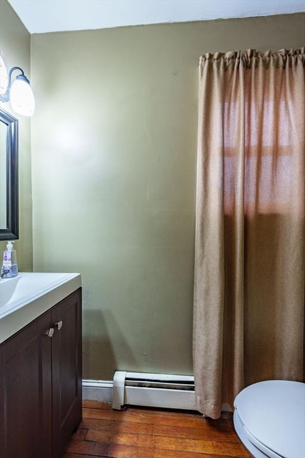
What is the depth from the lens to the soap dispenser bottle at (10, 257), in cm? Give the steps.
Edge pixels: (9, 241), (9, 278)
Real span across the line of sight ≈ 18.7 cm
Apparent span = 278 - 241 = 37 px
Focal length ≈ 220 px
Depth = focal length * real span / apparent span = 220 * 18.7 / 37 = 111.2 cm
